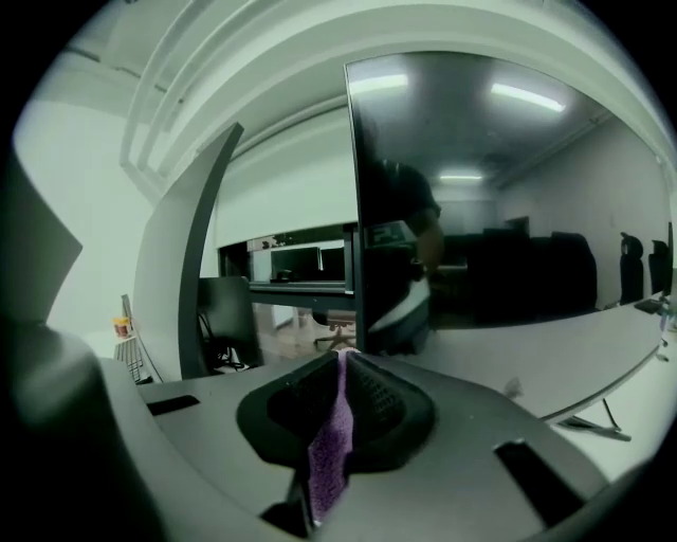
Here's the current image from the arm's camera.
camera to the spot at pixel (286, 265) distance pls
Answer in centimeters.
77.7
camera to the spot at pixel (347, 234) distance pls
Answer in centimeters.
60.8
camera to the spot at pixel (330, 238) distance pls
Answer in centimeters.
67.6
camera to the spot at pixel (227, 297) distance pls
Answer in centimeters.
35.2
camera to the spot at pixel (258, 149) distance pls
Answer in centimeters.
71.8
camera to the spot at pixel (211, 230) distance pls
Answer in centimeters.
83.4
